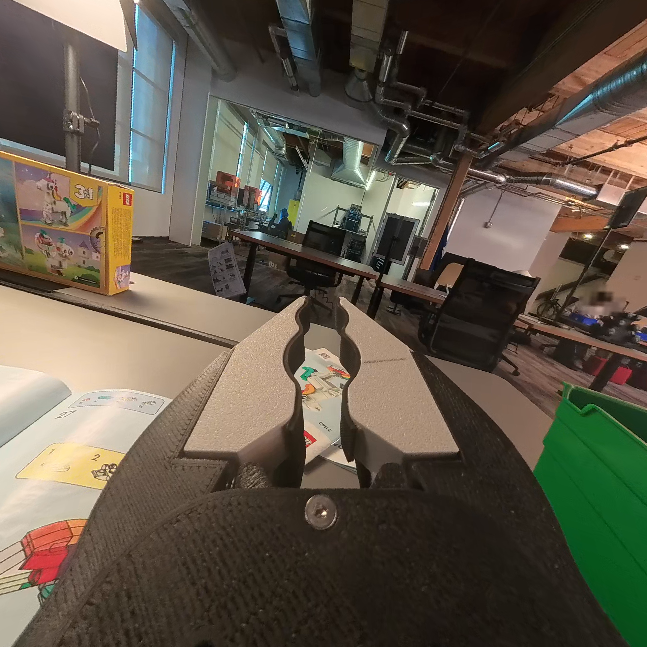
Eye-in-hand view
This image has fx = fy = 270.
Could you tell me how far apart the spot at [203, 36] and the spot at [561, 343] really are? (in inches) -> 269.6 in
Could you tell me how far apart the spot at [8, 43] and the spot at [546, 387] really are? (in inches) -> 182.0 in
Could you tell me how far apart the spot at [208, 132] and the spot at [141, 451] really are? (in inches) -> 228.0 in
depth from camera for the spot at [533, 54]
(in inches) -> 115.3 in
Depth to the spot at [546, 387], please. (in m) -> 2.974 m
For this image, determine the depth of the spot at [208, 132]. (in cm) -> 451.2 cm
